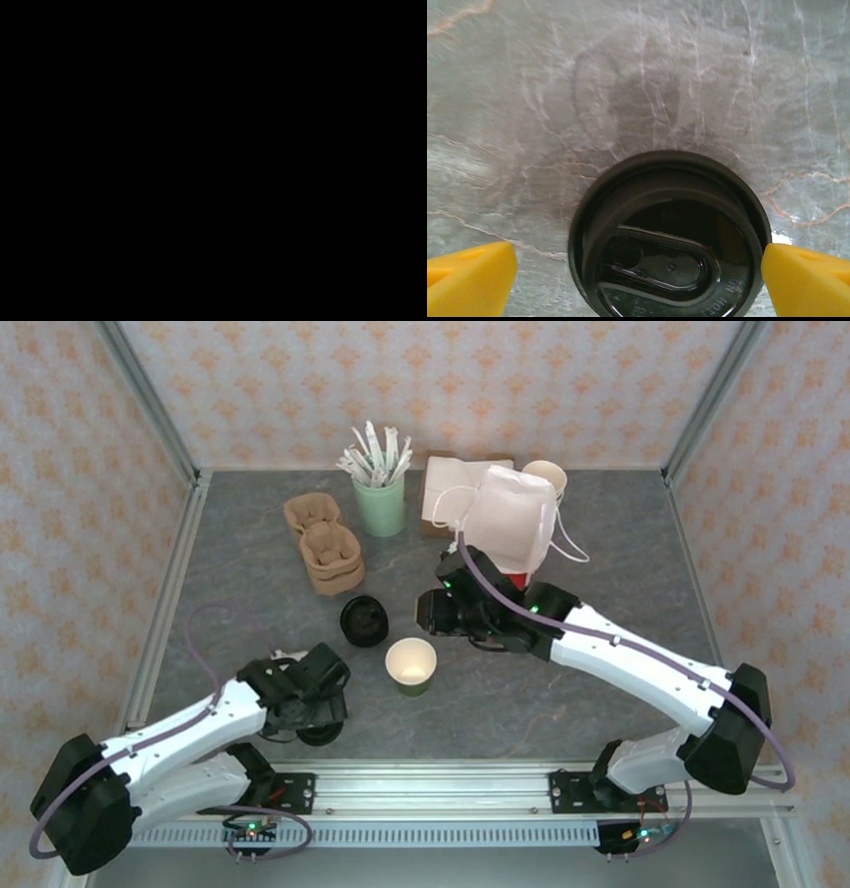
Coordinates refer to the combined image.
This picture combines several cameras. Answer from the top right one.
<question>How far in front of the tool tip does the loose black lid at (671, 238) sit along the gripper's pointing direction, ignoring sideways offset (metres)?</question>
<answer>I'd say 0.007 metres.</answer>
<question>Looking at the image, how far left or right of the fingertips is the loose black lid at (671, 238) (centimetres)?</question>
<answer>Looks like 1.2 centimetres right.</answer>
